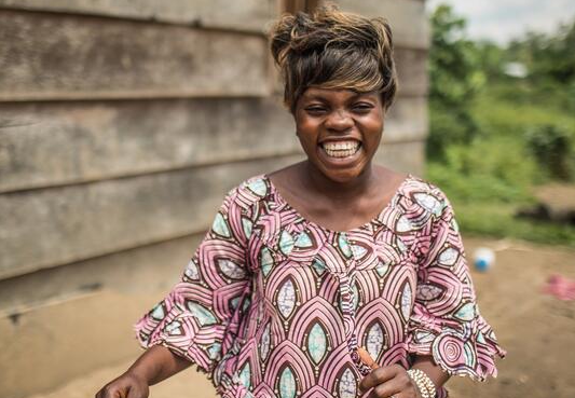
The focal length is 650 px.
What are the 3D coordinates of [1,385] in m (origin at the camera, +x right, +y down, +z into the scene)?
(-1.33, 0.87, 3.06)

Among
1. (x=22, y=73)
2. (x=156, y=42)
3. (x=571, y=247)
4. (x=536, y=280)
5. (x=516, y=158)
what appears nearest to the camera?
(x=22, y=73)

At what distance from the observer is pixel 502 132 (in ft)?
48.6

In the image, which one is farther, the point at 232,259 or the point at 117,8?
the point at 117,8

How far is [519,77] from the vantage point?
20.1m

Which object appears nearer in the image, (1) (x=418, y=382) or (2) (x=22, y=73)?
(1) (x=418, y=382)

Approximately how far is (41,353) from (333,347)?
2220 mm

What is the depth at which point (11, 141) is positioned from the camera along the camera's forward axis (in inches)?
116

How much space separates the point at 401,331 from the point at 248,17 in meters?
2.92

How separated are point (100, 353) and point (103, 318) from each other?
0.19m

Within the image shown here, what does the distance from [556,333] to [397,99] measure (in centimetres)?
232

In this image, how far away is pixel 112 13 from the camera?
3262mm

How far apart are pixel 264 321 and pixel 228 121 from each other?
8.53 feet

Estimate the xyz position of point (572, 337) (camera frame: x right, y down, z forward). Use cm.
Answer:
(183, 89, 413)

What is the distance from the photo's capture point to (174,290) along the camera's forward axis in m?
1.59

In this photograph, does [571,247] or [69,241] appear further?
[571,247]

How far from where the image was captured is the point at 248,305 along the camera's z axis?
1.65 metres

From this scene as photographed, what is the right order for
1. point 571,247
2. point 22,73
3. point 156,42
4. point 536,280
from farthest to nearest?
point 571,247, point 536,280, point 156,42, point 22,73

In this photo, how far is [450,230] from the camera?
60.1 inches

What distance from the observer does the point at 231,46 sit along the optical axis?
3956 millimetres

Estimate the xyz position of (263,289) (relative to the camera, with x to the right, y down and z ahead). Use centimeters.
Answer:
(-6, 21, 154)

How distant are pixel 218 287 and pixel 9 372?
78.0 inches

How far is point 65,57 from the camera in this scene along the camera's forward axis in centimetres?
309
